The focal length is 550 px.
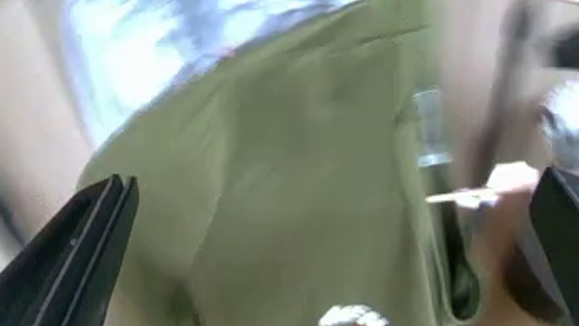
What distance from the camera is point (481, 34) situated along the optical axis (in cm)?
104.0

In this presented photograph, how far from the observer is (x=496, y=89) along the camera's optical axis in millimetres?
1183

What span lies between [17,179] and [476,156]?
3.266 feet

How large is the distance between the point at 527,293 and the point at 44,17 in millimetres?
1208

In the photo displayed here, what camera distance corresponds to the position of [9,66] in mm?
654

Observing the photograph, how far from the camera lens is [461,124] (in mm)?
1186

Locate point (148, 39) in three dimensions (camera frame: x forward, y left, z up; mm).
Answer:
(537, 135, 118)

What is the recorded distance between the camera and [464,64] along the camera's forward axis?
1.068 metres

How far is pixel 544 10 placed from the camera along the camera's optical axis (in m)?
1.112

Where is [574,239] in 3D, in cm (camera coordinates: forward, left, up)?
(12.7, -6.8, -1.8)

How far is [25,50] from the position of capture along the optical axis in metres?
0.650

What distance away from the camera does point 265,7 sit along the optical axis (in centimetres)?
49.0

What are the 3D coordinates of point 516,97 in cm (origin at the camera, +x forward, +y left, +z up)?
(125.1, -51.6, 14.8)

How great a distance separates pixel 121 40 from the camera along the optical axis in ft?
1.782
